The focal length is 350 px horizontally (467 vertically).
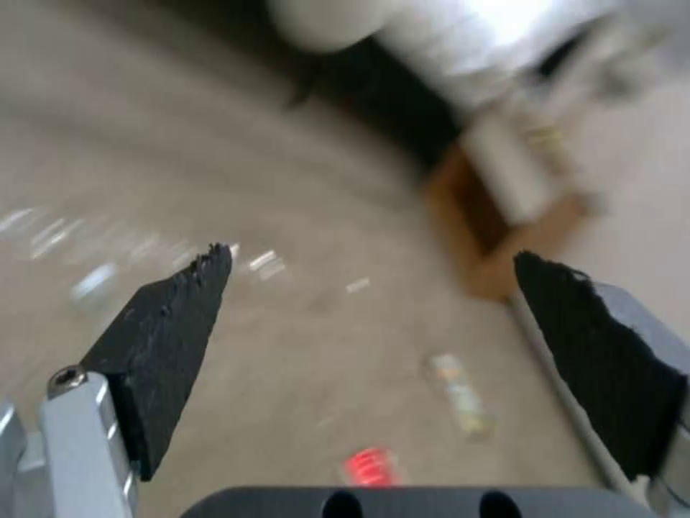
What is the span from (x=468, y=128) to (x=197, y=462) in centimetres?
123.0

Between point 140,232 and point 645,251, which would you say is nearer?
point 140,232

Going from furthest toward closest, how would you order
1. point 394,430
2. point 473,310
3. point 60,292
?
point 473,310 > point 394,430 > point 60,292

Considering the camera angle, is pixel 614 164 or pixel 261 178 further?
pixel 614 164

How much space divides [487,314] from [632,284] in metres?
0.490

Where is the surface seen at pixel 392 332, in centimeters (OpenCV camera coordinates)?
(12.5, 14.2, 92.2)

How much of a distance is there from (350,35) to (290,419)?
0.834m

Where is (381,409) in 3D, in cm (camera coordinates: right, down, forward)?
(7.8, 24.3, 76.1)

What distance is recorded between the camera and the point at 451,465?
80.7 centimetres

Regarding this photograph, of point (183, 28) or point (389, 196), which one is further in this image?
point (389, 196)

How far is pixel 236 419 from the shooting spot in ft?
1.823

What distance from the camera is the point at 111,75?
0.759 metres

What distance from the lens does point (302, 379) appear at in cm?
67.2

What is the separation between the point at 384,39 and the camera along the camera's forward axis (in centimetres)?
108.2

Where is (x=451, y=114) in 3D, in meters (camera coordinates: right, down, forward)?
(0.427, -0.443, 1.411)

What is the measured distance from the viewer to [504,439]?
0.995m

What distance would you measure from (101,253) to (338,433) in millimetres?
464

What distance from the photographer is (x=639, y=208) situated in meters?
1.243

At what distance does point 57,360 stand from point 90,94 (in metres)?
0.450

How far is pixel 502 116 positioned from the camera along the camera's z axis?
122.8 cm

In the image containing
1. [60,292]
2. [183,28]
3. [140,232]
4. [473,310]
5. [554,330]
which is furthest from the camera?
[473,310]

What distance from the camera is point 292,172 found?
100.6cm

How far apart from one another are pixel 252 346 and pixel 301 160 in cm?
55.2
